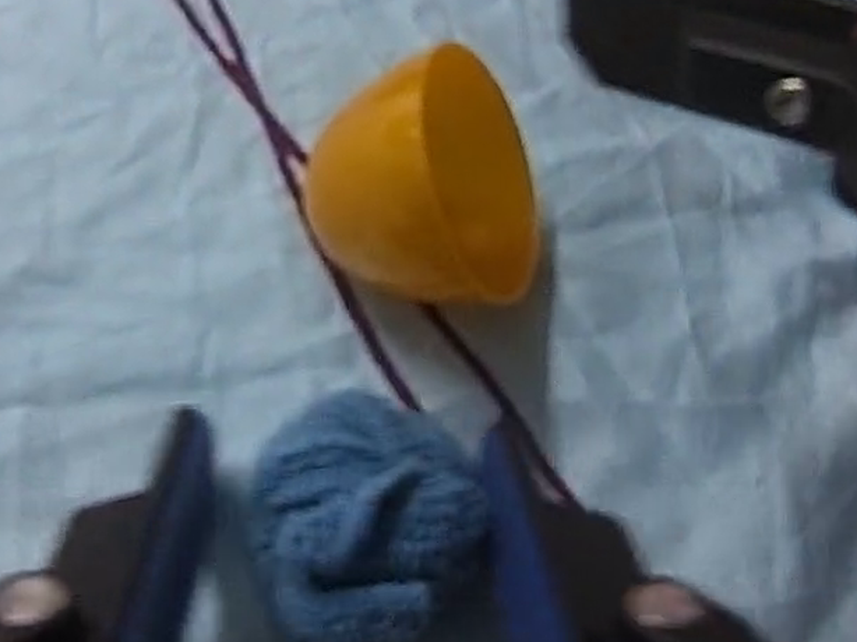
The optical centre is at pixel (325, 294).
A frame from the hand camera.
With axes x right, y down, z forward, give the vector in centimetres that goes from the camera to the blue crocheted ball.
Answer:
(0.3, 3.3, 9.9)
